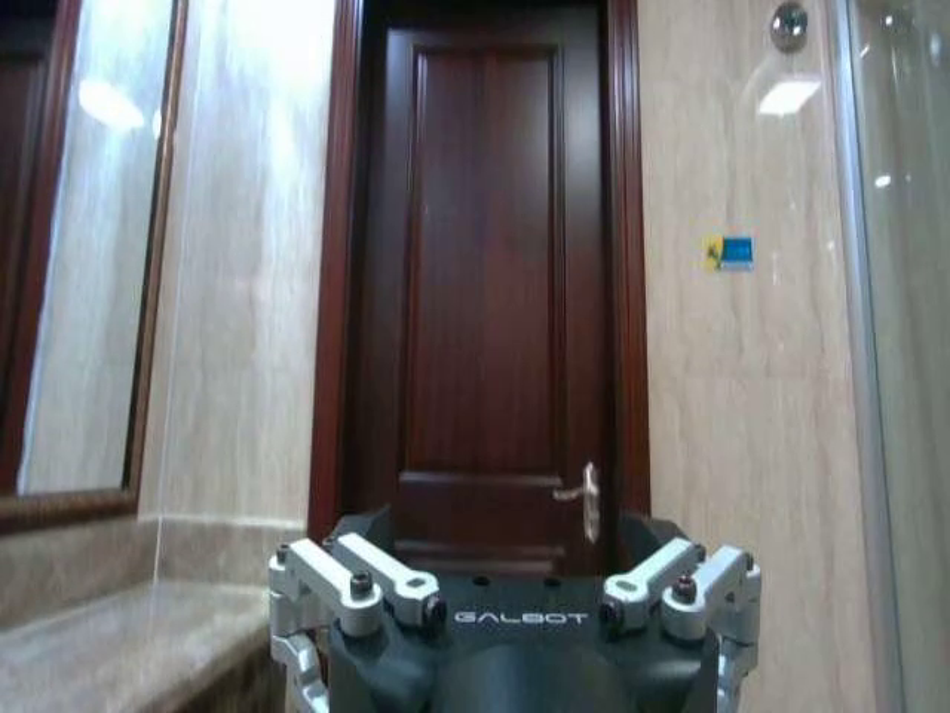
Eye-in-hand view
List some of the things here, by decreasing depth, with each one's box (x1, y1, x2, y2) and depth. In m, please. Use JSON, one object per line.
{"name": "wood framed mirror", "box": [0, 0, 187, 535], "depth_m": 1.387}
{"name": "dark red wooden door", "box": [343, 9, 612, 573], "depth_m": 1.339}
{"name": "glass shower panel", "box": [851, 0, 950, 712], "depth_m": 1.284}
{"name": "blue and yellow sticker", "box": [704, 235, 754, 272], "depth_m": 1.267}

